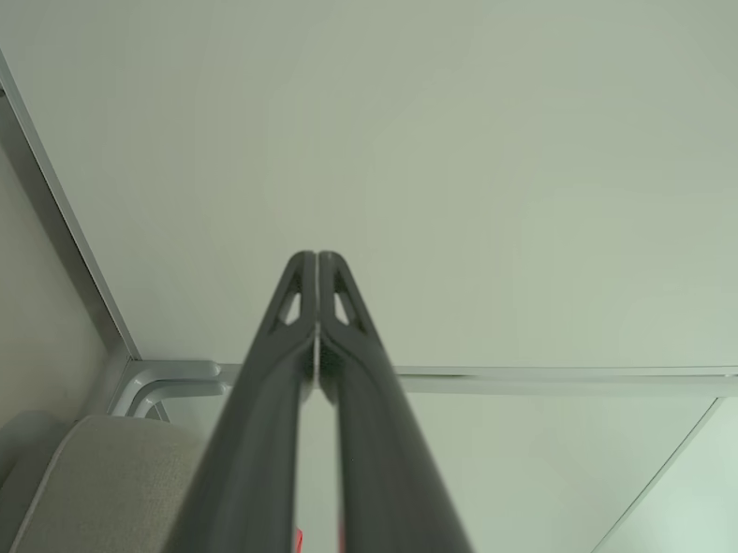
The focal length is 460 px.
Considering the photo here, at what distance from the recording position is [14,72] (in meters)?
0.496

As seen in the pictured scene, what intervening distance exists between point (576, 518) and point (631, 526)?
0.477 feet

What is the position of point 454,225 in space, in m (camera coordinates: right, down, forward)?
(0.123, -0.076, 0.679)

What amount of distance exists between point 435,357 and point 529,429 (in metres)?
0.310

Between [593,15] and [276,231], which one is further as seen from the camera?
[276,231]

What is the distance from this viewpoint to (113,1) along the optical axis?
45.6 centimetres

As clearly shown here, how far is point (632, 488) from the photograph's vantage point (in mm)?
1191

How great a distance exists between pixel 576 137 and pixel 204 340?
2.220 feet

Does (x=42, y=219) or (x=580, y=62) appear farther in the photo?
(x=42, y=219)

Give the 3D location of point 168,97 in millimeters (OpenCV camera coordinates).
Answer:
(-252, -226, 532)

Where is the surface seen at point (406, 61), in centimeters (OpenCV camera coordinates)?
(4.5, -25.1, 52.4)

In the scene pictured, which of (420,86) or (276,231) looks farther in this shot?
(276,231)

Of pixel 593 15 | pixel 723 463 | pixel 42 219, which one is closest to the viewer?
pixel 593 15

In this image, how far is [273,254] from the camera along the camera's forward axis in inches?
27.61

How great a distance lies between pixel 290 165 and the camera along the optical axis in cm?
60.4

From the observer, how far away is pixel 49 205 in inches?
27.07

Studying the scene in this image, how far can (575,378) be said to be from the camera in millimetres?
916

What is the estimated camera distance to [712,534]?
4.236 ft

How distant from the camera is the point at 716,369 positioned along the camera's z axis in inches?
35.53

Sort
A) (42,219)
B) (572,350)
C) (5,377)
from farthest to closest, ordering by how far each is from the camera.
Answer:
1. (572,350)
2. (42,219)
3. (5,377)

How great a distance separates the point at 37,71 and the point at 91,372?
564 mm

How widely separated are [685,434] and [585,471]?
21.9 centimetres

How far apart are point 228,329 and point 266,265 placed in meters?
0.176
